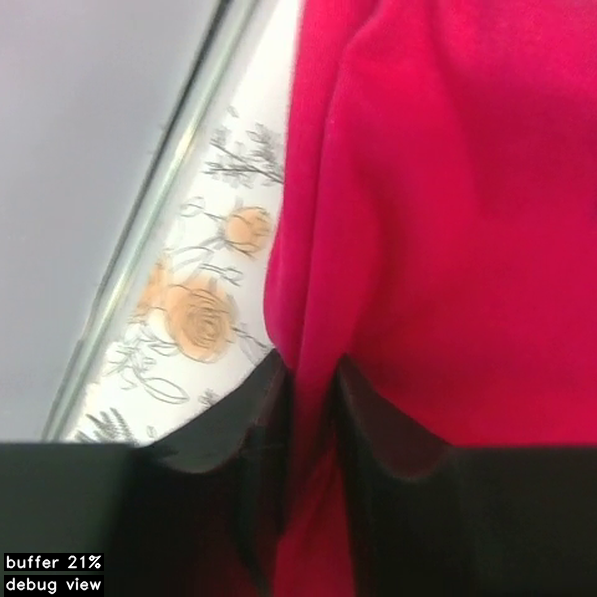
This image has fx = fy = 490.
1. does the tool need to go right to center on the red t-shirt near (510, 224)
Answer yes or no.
Yes
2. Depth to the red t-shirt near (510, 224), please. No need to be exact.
6 inches
